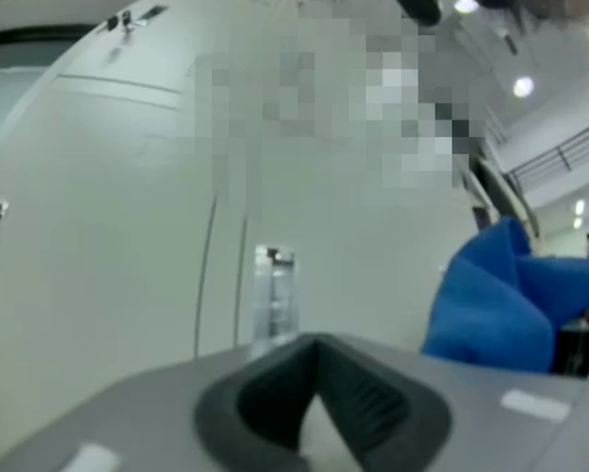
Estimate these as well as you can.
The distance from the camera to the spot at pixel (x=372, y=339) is 8.8 inches.
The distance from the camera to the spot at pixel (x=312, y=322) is 7.9 inches.
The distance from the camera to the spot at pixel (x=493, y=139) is 133.5 inches.
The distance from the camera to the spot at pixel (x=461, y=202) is 18.1 inches.
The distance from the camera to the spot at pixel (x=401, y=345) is 9.4 inches.
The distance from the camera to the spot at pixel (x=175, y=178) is 7.5 inches.
